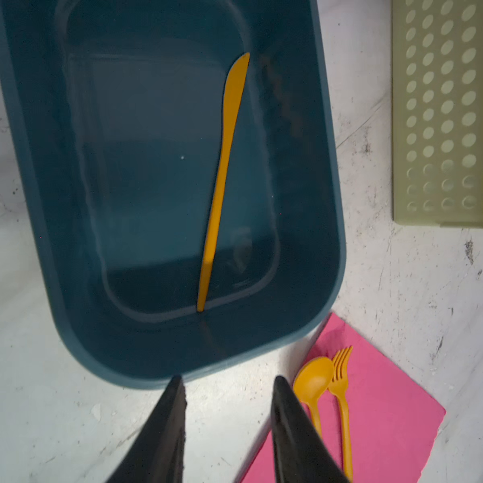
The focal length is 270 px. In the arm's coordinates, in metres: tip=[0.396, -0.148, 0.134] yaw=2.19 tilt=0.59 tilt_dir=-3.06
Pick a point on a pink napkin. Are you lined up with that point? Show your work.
Pink napkin: at (391, 417)
Spot straight below the gripper: (181, 321)
Error right in the image ≈ 0.218 m
Error up in the image ≈ -0.117 m
Image right, in the arm's axes = (cos(yaw), sin(yaw)) = (cos(2.19), sin(2.19)) = (-0.580, 0.814)
Image up, in the arm's axes = (-sin(yaw), cos(yaw)) = (-0.814, -0.580)
Move = error right × image right + error up × image up = 0.218 × (-0.580, 0.814) + (-0.117) × (-0.814, -0.580) = (-0.031, 0.245) m
New position = tip + move = (0.396, -0.148) + (-0.031, 0.245) = (0.365, 0.097) m
Length of the move = √((-0.031)² + 0.245²) = 0.247 m
Lined up (within 0.02 m)? 0.247 ≥ 0.02, so no
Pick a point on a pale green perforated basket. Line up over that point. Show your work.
Pale green perforated basket: at (438, 125)
Spot straight below the gripper: (181, 321)
Error right in the image ≈ 0.209 m
Error up in the image ≈ 0.142 m
Image right, in the arm's axes = (cos(yaw), sin(yaw)) = (cos(2.19), sin(2.19)) = (-0.580, 0.814)
Image up, in the arm's axes = (-sin(yaw), cos(yaw)) = (-0.814, -0.580)
Move = error right × image right + error up × image up = 0.209 × (-0.580, 0.814) + 0.142 × (-0.814, -0.580) = (-0.237, 0.088) m
New position = tip + move = (0.396, -0.148) + (-0.237, 0.088) = (0.159, -0.060) m
Length of the move = √((-0.237)² + 0.088²) = 0.253 m
Lined up before the move (within 0.02 m)? 0.253 ≥ 0.02, so no
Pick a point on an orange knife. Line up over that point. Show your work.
Orange knife: at (222, 184)
Spot straight below the gripper: (181, 321)
Error right in the image ≈ 0.032 m
Error up in the image ≈ 0.093 m
Image right, in the arm's axes = (cos(yaw), sin(yaw)) = (cos(2.19), sin(2.19)) = (-0.580, 0.814)
Image up, in the arm's axes = (-sin(yaw), cos(yaw)) = (-0.814, -0.580)
Move = error right × image right + error up × image up = 0.032 × (-0.580, 0.814) + 0.093 × (-0.814, -0.580) = (-0.094, -0.028) m
New position = tip + move = (0.396, -0.148) + (-0.094, -0.028) = (0.302, -0.176) m
Length of the move = √((-0.094)² + (-0.028)²) = 0.098 m
Lined up before the move (within 0.02 m)? 0.098 ≥ 0.02, so no
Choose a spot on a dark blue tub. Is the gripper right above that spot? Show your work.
Dark blue tub: at (312, 209)
Spot straight below the gripper: (181, 321)
Error right in the image ≈ 0.085 m
Error up in the image ≈ 0.072 m
Image right, in the arm's axes = (cos(yaw), sin(yaw)) = (cos(2.19), sin(2.19)) = (-0.580, 0.814)
Image up, in the arm's axes = (-sin(yaw), cos(yaw)) = (-0.814, -0.580)
Move = error right × image right + error up × image up = 0.085 × (-0.580, 0.814) + 0.072 × (-0.814, -0.580) = (-0.108, 0.027) m
New position = tip + move = (0.396, -0.148) + (-0.108, 0.027) = (0.288, -0.121) m
Length of the move = √((-0.108)² + 0.027²) = 0.111 m
Lined up (within 0.02 m)? 0.111 ≥ 0.02, so no
